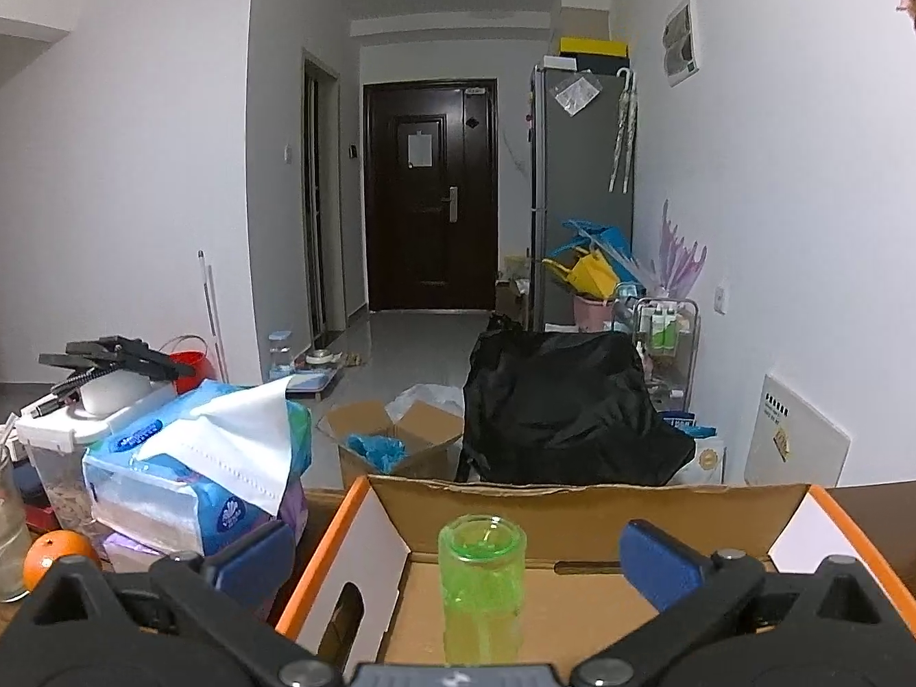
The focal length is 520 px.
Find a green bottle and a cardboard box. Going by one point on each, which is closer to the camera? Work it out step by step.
Green bottle: at (480, 589), depth ≈ 17.3 cm
Cardboard box: at (588, 497), depth ≈ 32.2 cm
Comparison: 17.3 < 32.2
Closer to the camera: green bottle
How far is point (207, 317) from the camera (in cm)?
239.9
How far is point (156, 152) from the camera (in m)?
2.082
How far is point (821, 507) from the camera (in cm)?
28.2
